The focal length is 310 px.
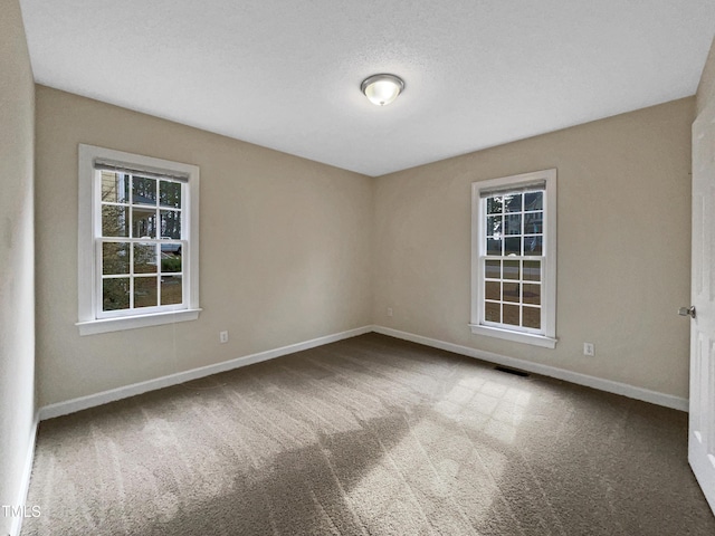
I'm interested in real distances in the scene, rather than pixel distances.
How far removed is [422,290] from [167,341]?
3.17m

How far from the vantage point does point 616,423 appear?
2.41 metres

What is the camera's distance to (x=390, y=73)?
7.42ft

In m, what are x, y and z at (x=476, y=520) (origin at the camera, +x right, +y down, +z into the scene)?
(0.58, 1.24, 1.54)

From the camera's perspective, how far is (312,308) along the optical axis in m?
4.35

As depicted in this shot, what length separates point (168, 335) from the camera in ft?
10.1

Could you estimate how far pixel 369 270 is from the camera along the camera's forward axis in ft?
17.0

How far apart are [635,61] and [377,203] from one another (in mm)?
3417

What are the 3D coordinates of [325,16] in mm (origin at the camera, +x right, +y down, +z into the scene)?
(-175, -1384, 1729)

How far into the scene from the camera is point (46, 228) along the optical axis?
2.42m

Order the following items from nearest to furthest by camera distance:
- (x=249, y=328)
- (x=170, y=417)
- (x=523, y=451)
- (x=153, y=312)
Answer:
(x=523, y=451) → (x=170, y=417) → (x=153, y=312) → (x=249, y=328)

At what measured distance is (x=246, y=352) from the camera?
3668 millimetres

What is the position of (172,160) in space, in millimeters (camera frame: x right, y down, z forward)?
(-1804, -1052, 3070)

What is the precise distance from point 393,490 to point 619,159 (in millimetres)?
3321

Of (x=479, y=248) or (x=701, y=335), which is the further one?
(x=479, y=248)

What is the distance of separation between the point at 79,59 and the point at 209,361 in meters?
2.72

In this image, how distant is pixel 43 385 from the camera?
2.44 meters

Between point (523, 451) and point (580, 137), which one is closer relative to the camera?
point (523, 451)

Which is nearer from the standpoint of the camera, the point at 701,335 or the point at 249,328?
the point at 701,335

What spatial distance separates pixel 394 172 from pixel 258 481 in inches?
166

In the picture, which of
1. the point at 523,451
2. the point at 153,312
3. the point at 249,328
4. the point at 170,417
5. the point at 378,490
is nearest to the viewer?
the point at 378,490

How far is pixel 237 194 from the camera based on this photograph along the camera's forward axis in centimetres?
354

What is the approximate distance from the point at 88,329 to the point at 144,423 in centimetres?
93
